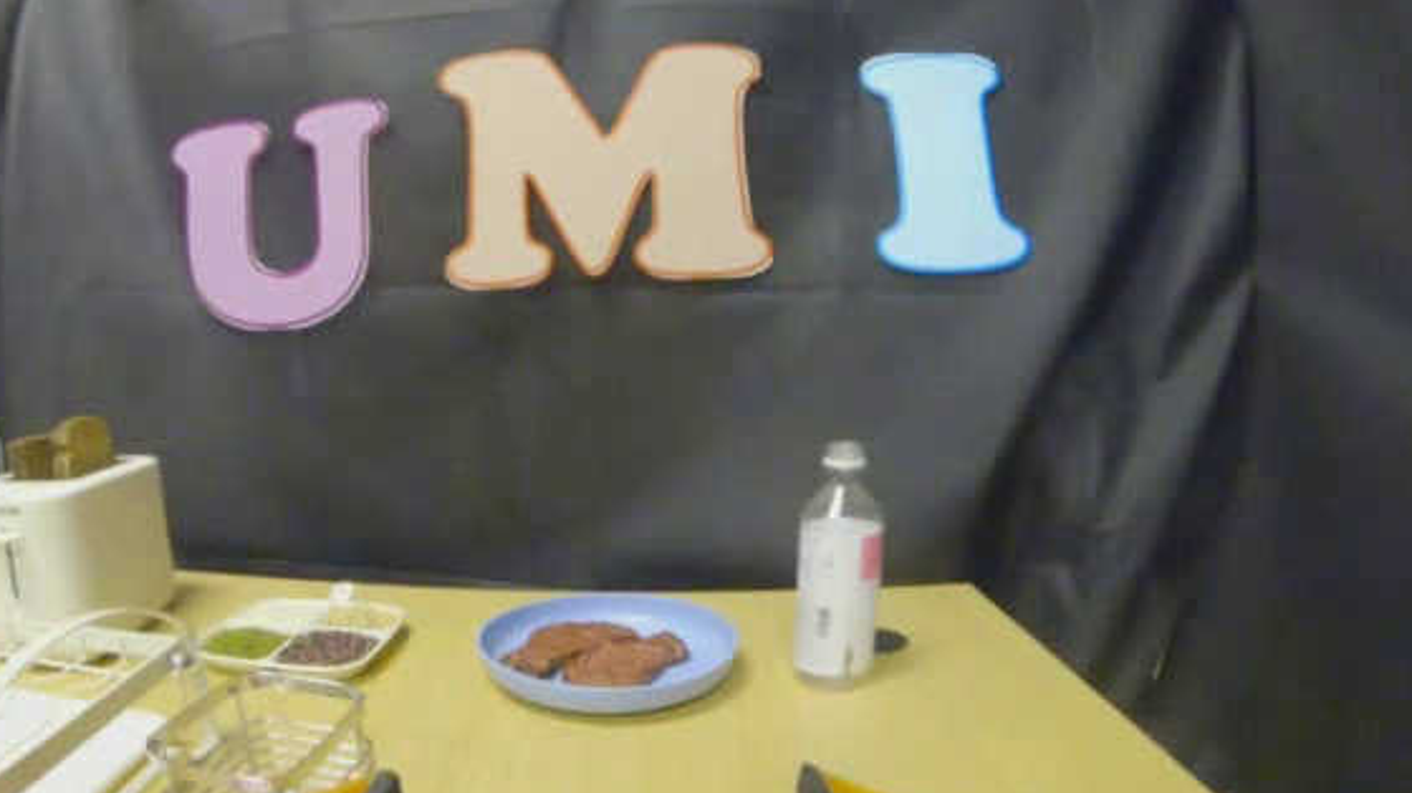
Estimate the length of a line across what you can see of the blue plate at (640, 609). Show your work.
Real size: about 19.4 cm
Edge pixels: (483, 654), (736, 654)
Size in the image = 736 - 483 = 253 px
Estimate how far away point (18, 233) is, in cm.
85.1
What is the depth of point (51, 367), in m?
0.880
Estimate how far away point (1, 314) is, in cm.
86.8
